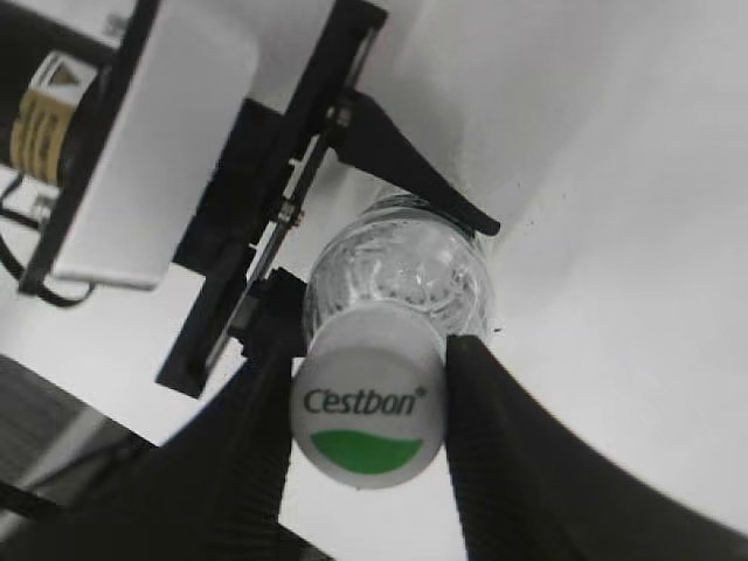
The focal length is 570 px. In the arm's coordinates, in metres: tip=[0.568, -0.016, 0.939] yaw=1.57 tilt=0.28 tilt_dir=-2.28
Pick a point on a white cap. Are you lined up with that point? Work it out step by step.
White cap: at (368, 410)
Where the gripper would land: (371, 379)
Error right in the picture ≈ 0.003 m
Error up in the picture ≈ 0.004 m
Picture right, in the arm's axes = (cos(yaw), sin(yaw)) = (cos(1.57), sin(1.57)) = (0.001, 1.000)
Picture up, in the arm's axes = (-sin(yaw), cos(yaw)) = (-1.000, 0.001)
Move = error right × picture right + error up × picture up = 0.003 × (0.001, 1.000) + 0.004 × (-1.000, 0.001) = (-0.004, 0.003) m
Goal = tip + move = (0.568, -0.016) + (-0.004, 0.003) = (0.564, -0.013) m
Distance to move = √((-0.004)² + 0.003²) = 0.005 m
Lined up (within 0.02 m)? 0.005 < 0.02, so yes
